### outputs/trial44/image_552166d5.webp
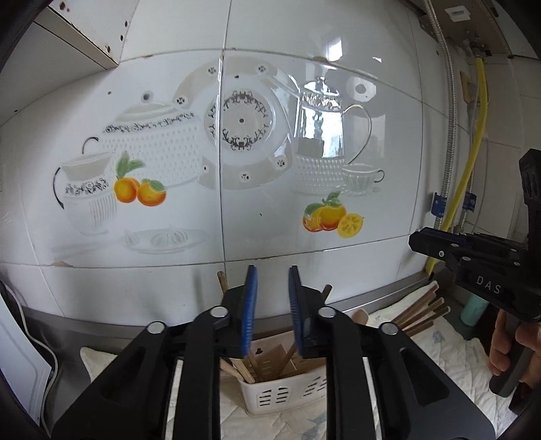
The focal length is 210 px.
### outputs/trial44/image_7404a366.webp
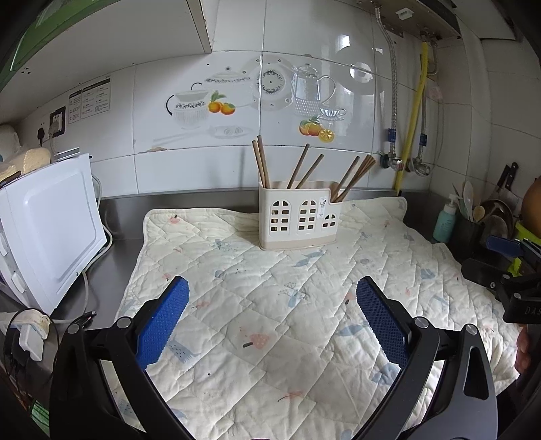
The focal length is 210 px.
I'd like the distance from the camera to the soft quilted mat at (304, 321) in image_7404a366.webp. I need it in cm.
28.3 centimetres, roughly.
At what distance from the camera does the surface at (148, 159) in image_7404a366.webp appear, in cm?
Somewhere near 44.9 centimetres.
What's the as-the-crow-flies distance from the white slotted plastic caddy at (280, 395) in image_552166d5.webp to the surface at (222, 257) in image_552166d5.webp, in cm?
My estimate is 19.4 centimetres.
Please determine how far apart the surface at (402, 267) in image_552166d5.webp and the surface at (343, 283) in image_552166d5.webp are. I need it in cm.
I'd say 16.0 centimetres.
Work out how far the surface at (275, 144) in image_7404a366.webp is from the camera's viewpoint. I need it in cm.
It's about 49.9 centimetres away.
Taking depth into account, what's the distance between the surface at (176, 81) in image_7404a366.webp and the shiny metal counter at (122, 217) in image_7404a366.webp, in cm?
Roughly 38.9 centimetres in a straight line.
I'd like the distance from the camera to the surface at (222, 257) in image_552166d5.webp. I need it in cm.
That's 24.7 centimetres.
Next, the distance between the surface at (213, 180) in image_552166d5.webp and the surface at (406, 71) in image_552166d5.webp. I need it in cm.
They're about 35.6 centimetres apart.
